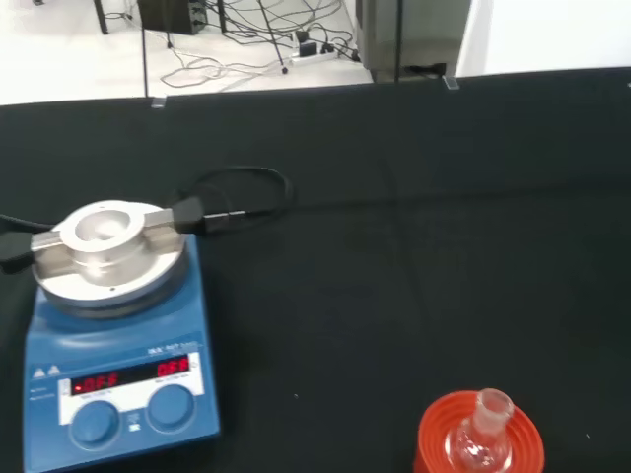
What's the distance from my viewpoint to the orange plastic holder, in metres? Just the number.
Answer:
0.492
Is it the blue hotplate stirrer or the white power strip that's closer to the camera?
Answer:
blue hotplate stirrer
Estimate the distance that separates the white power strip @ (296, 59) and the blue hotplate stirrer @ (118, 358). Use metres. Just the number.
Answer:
2.360
